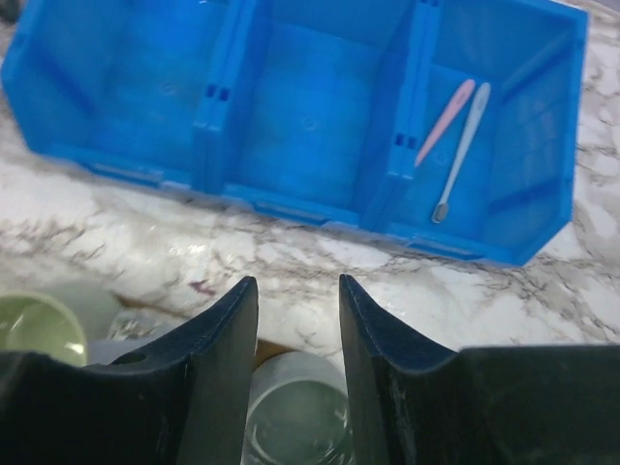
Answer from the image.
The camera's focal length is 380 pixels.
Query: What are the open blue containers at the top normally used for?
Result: Storing and sorting small items.
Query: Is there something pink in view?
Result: Yes, a thin pink item.
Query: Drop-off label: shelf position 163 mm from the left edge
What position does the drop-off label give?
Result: The label gives a position of 163 mm from the left edge.
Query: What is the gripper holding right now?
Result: Nothing, its fingers are open and empty.
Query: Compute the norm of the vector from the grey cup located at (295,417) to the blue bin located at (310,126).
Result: around 29 cm
